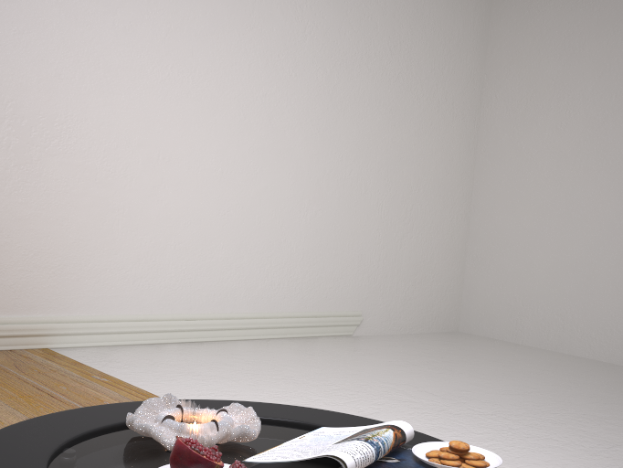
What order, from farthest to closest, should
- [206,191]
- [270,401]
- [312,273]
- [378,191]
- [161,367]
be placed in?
1. [378,191]
2. [312,273]
3. [206,191]
4. [161,367]
5. [270,401]

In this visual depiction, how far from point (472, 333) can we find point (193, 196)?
9.75ft

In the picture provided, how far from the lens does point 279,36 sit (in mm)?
5485

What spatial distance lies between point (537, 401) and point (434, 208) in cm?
261

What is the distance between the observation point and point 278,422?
171 centimetres

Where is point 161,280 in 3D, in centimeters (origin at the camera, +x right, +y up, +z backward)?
(-93, -29, -503)

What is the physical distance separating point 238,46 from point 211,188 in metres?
0.94

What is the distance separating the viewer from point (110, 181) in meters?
4.76

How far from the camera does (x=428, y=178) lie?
6.59 m

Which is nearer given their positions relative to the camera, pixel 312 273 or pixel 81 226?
pixel 81 226

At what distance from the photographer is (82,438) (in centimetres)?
149

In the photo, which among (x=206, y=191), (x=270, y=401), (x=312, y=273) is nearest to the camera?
(x=270, y=401)

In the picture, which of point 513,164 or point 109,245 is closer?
point 109,245

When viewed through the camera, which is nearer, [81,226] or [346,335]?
[81,226]

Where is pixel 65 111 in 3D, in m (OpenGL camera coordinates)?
(-1.36, 0.68, -4.55)

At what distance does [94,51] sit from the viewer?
4.64m

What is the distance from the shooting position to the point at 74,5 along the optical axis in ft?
14.9

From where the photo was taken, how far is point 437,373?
4903 millimetres

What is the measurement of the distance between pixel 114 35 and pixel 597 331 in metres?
4.01

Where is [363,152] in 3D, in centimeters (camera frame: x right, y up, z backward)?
(39, 61, -608)

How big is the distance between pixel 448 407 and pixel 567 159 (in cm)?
303

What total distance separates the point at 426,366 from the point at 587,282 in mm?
1781

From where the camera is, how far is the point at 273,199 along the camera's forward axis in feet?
18.2
